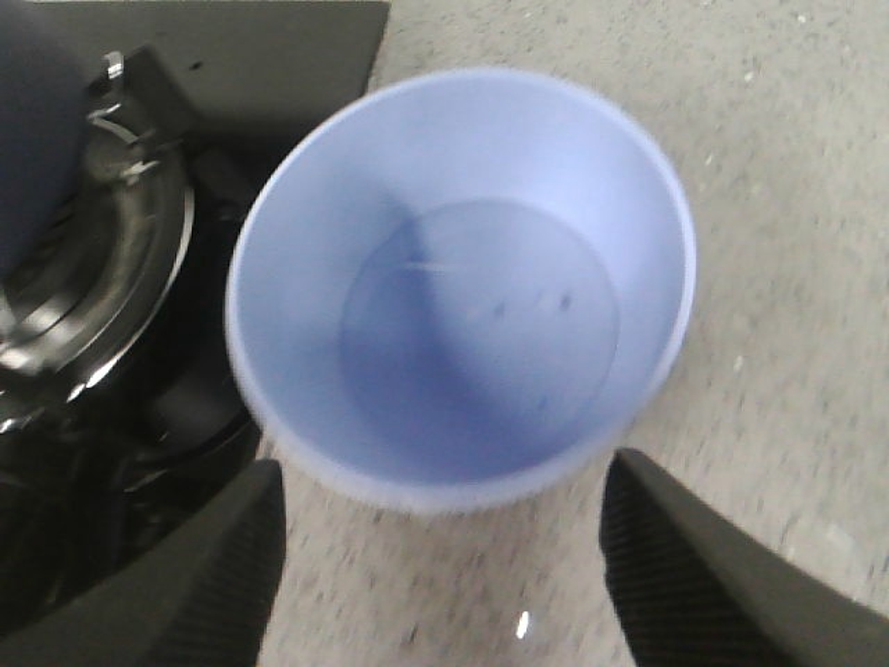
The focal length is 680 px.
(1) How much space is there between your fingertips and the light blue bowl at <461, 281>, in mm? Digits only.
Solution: 171
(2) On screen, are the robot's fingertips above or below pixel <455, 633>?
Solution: above
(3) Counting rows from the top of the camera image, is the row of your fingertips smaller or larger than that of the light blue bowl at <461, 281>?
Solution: larger
